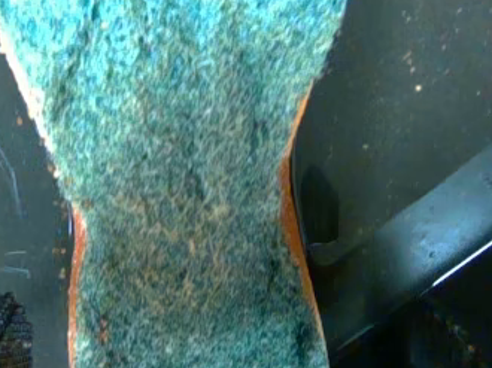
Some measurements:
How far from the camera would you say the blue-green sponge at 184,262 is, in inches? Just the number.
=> 4
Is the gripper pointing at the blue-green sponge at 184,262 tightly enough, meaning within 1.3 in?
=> Yep.
